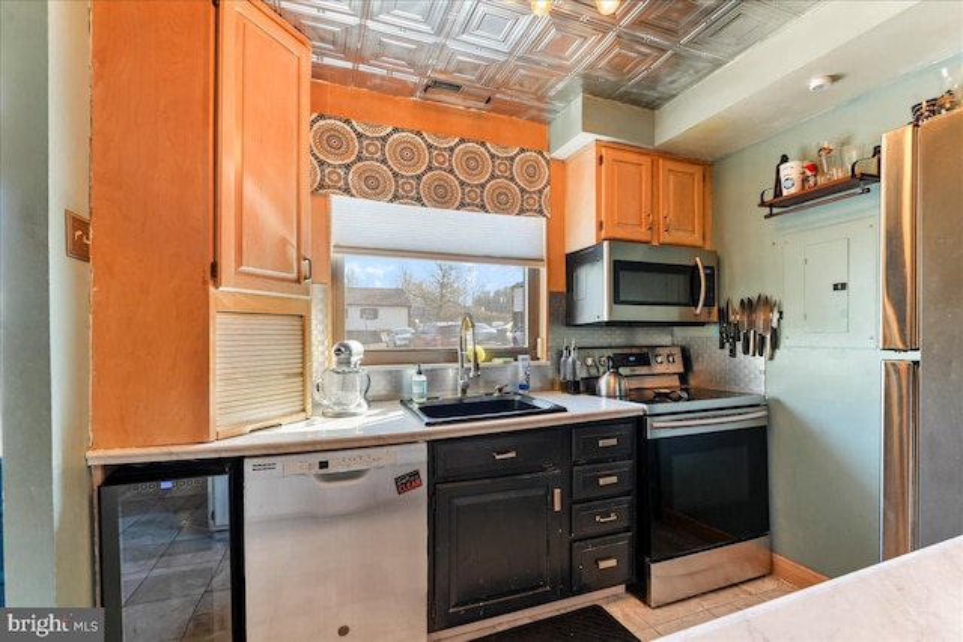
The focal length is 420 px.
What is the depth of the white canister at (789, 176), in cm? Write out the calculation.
Edge pixels: (791, 160), (791, 194)
Physical size ≈ 17.2 cm
Size in pixels = 194 - 160 = 34 px
Depth = focal length · physical size / size in pixels = 420 · 17.2 / 34 = 212.5 cm
